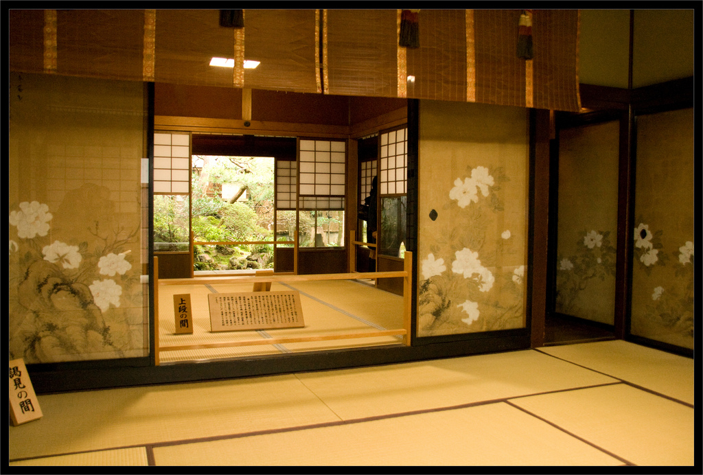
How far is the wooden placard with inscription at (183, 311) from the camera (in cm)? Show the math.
Opposite edges: (182, 294), (184, 334)
Real span: about 31.2 cm
Span in pixels = sqrt((184 - 182)^2 + (334 - 294)^2) = 40 px
Focal length: about 510 px
Distance from the camera = focal length * real span / span in pixels = 510 * 31.2 / 40 = 397.8 cm
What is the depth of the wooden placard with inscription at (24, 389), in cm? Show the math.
Opposite edges: (10, 360), (30, 421)
Real span: about 30.6 cm
Span in pixels = sqrt((30 - 10)^2 + (421 - 360)^2) = 64 px
Distance from the camera = focal length * real span / span in pixels = 510 * 30.6 / 64 = 243.8 cm
